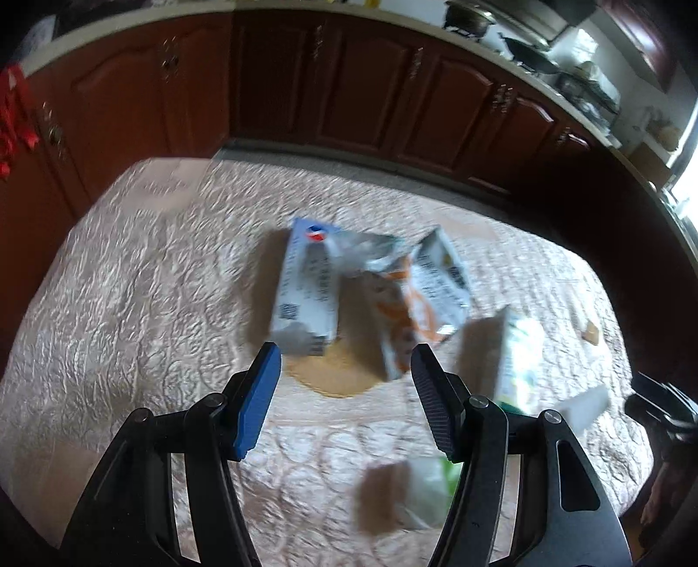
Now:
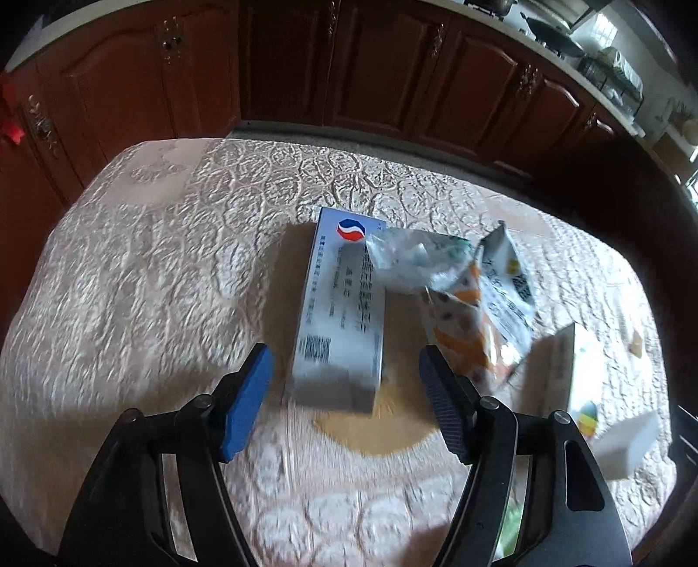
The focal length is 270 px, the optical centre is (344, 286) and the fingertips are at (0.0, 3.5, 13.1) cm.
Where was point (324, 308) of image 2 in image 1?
[295, 285]
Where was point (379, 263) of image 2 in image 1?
[335, 255]
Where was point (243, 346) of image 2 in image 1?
[236, 314]
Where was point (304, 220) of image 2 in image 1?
[282, 227]
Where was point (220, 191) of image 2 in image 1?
[220, 203]
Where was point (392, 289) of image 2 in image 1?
[345, 274]
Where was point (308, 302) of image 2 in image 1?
[283, 281]
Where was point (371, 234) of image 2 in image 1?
[330, 236]
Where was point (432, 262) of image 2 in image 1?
[372, 253]
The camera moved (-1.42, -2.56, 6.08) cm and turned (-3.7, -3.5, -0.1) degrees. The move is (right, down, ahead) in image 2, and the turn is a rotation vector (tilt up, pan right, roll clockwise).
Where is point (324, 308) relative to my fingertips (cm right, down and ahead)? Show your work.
Same point in image 1: (295, 285)
Lens distortion: small
Corrected for the turn = (295, 285) rotated by (3.7, 3.5, 0.1) degrees = (312, 268)
Disparity in y = 268 − 308 = -40 px
Pixels from centre = 268 − 286 = -18 px
Depth = (focal length × move down − pixels from centre × move ahead) ÷ disparity = (270 × (-2.56) − (-18) × 6.08) ÷ (-40) = (-691.2 − (-109.44)) ÷ (-40) = -581.76 ÷ (-40) = 14.5 cm
Right of the camera = (x − centre x) × depth ÷ focal length = (324 − 344) × 14.5 ÷ 270 = -1.1 cm
Down from the camera = (y − centre y) × depth ÷ focal length = (308 − 286) × 14.5 ÷ 270 = 1.2 cm
From the fingertips = (right, down, depth) − fingertips = (-1.1, 1.2, 14.5) − (0.0, 3.5, 13.1) = (-1.1, -2.3, 1.4) cm
Is that point where the fingertips would close? no
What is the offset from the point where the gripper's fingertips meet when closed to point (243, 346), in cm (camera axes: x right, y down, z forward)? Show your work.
Same point in image 1: (236, 314)
Lens distortion: small
Corrected for the turn = (236, 314) rotated by (3.7, 3.5, 0.1) degrees = (255, 296)
Disparity in y = 296 − 346 = -50 px
Pixels from centre = 296 − 286 = 10 px
Depth = (focal length × move down − pixels from centre × move ahead) ÷ disparity = (270 × (-2.56) − 10 × 6.08) ÷ (-50) = (-691.2 − 60.8) ÷ (-50) = -752 ÷ (-50) = 15.0 cm
Right of the camera ≈ -6.0 cm
Down from the camera ≈ 3.6 cm
From the fingertips = (right, down, depth) − fingertips = (-6.0, 3.6, 15.0) − (0.0, 3.5, 13.1) = (-6.0, 0.1, 1.9) cm
Is that point where the fingertips would close? no
